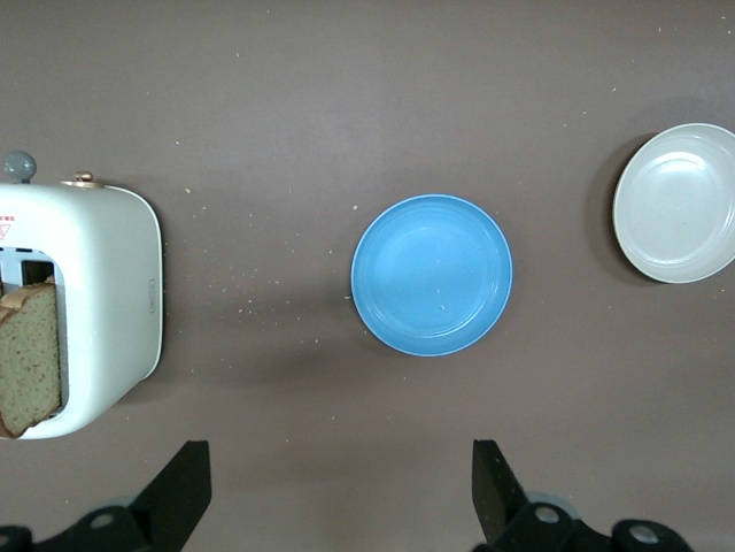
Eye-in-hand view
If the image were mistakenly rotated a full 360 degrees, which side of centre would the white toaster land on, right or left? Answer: Left
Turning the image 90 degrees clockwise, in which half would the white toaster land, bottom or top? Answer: Top
